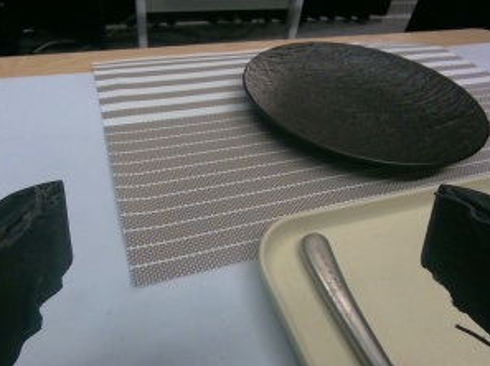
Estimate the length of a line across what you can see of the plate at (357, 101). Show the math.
True size: about 20.2 cm
Edges: (244, 72), (487, 136)
Apparent size = sqrt((487 - 244)^2 + (136 - 72)^2) = 251 px
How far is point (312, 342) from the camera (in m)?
0.168
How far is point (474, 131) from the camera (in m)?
0.285
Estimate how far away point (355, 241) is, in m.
0.216
